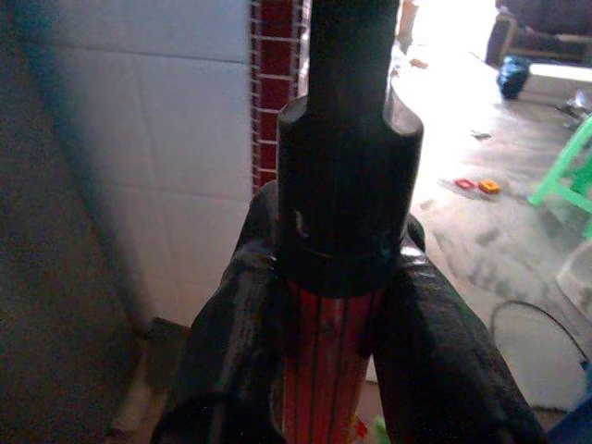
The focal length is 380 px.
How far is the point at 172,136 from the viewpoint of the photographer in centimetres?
59.5

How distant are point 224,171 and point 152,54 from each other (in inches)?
7.69

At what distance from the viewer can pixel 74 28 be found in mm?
522

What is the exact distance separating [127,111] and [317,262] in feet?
1.996

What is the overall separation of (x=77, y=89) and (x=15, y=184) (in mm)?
180

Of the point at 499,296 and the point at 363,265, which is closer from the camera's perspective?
the point at 363,265

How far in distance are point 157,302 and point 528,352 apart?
0.940m

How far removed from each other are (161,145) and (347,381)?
1.939ft

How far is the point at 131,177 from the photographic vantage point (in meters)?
0.656

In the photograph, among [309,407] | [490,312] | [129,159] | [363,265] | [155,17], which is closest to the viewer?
[363,265]

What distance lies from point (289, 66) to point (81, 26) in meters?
0.292

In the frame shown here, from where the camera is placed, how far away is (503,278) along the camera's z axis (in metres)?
1.194

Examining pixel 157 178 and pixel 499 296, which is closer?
pixel 157 178

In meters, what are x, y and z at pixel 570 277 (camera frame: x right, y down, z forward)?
(0.825, 0.181, 1.142)

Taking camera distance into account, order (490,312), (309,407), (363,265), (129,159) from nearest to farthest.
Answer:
(363,265), (309,407), (129,159), (490,312)

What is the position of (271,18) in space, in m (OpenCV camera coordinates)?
(-0.034, -0.251, 0.473)

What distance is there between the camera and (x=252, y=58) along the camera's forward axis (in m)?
0.505

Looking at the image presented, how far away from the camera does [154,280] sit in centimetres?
80.8

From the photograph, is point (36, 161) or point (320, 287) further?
point (36, 161)

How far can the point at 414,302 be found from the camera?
2.68 inches

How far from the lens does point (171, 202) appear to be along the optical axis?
26.48 inches

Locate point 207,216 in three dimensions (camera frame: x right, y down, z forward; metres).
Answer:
(-0.163, -0.003, 0.677)

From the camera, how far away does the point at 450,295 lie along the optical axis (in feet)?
0.228
